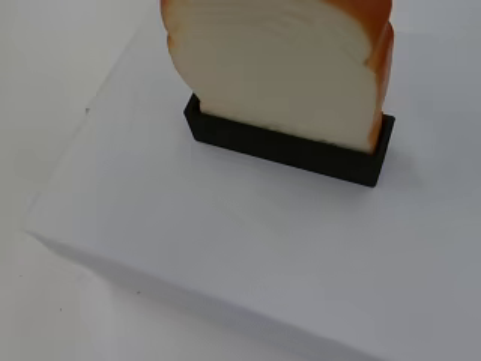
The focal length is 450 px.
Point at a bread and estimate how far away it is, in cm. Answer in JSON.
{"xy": [283, 63], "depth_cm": 21.7}
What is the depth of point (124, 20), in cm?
50.6
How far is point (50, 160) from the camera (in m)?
0.432
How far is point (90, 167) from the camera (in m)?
0.304
